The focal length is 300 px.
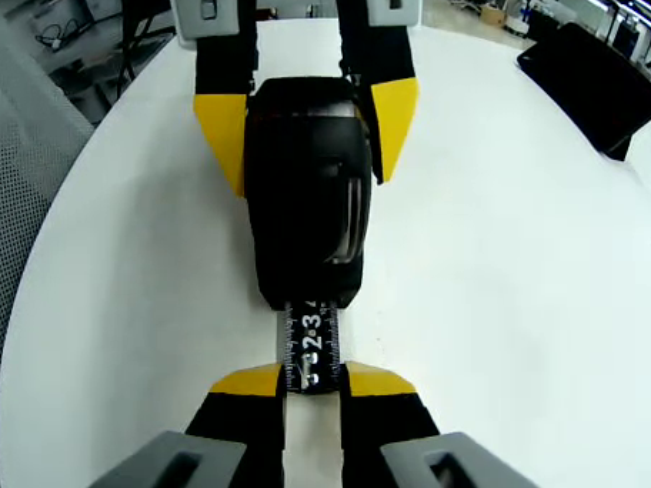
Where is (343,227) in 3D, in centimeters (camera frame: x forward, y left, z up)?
(10.1, -0.6, 0.5)

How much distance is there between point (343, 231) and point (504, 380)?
0.12 metres

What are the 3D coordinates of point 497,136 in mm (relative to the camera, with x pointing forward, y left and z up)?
(231, -158, 94)

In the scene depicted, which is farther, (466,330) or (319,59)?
(319,59)

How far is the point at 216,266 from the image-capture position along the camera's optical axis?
153 millimetres

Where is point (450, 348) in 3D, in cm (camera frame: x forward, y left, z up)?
(13.5, -6.2, -5.2)

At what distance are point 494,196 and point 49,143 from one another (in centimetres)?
38.5

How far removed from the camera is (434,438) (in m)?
0.06

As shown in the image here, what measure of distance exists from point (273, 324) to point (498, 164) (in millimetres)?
205

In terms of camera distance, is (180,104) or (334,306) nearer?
(334,306)

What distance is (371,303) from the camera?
0.15m

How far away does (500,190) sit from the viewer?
194 millimetres

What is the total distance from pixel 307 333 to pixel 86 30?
1.53 meters

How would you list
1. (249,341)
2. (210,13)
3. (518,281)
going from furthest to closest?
(518,281), (249,341), (210,13)

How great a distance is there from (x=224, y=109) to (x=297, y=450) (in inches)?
5.59

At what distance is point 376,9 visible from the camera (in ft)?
0.29

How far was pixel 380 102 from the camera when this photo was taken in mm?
109

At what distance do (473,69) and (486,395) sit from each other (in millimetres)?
373

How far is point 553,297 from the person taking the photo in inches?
5.89

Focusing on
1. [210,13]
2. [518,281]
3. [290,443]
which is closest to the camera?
[210,13]

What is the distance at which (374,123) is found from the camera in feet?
0.38

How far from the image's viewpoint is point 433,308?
146 mm

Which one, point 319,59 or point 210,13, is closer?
point 210,13
